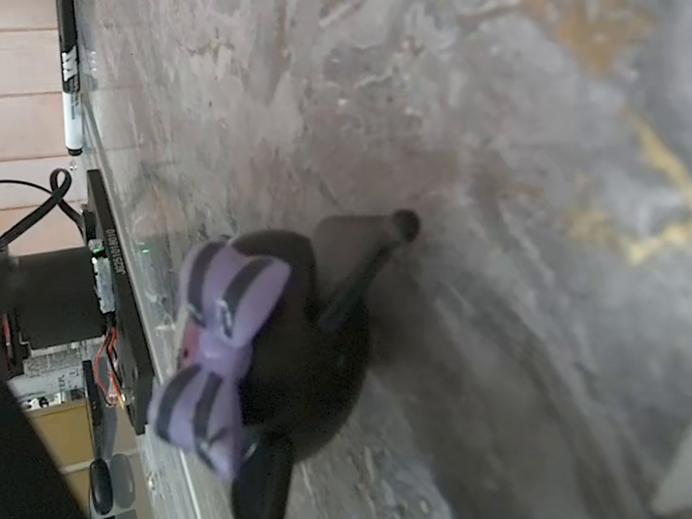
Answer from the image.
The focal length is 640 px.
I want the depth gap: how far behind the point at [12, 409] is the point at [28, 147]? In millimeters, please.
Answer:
544 millimetres.
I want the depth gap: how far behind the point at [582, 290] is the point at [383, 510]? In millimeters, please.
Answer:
52 millimetres.
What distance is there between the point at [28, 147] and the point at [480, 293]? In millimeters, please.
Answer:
723 millimetres.
